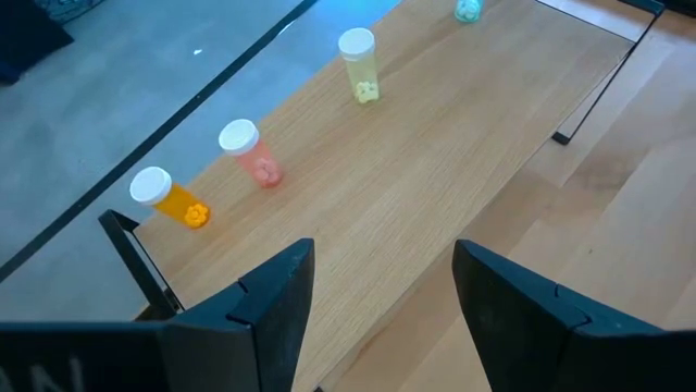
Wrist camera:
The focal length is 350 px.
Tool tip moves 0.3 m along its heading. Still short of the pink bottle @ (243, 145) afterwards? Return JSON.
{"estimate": false}
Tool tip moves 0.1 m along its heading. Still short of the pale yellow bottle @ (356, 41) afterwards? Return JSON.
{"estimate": true}
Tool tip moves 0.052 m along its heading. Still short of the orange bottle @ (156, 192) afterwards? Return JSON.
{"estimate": true}
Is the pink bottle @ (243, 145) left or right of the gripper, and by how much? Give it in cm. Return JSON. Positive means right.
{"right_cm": -8.3}
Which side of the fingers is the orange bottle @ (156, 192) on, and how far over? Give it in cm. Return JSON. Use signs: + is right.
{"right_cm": -14.1}
